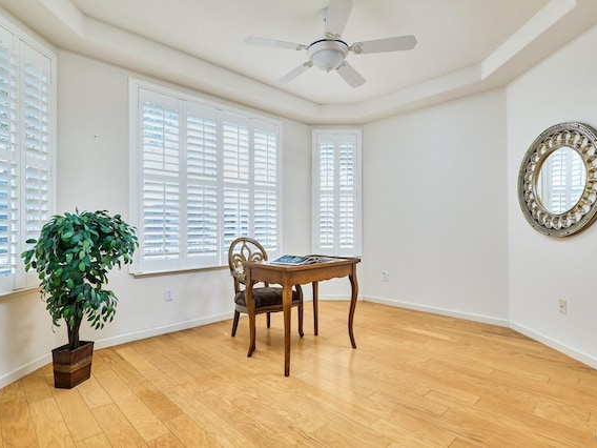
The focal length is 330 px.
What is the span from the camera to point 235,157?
3925 mm

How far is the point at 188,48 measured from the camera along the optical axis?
3156 millimetres

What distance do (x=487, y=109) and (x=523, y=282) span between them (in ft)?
6.19

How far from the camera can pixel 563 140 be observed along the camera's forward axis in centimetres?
278

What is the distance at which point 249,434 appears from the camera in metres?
1.72

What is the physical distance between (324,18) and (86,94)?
2121 mm

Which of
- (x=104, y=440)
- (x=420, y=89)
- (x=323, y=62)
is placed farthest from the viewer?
(x=420, y=89)

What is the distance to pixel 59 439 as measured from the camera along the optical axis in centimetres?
168

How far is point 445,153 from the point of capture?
4050mm

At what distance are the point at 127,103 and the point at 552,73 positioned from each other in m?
3.83

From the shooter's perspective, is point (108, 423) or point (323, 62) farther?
point (323, 62)

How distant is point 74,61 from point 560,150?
4.23 meters

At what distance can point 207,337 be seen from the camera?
10.6ft

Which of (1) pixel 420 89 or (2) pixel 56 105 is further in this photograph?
(1) pixel 420 89

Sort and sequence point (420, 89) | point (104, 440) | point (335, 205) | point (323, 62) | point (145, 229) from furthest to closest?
point (335, 205), point (420, 89), point (145, 229), point (323, 62), point (104, 440)

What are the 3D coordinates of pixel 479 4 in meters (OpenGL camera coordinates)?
(1.37, 1.66, -2.53)

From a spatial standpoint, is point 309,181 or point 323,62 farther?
point 309,181

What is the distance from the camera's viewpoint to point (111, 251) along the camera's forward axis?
2.39 m

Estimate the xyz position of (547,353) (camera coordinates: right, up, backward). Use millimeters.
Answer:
(2085, -1088, -2802)

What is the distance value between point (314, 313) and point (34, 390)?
2.18m

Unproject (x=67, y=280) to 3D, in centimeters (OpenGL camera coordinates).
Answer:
(-145, -35, -209)

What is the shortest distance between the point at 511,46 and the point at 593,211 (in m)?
1.58

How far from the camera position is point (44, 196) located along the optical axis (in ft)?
8.51
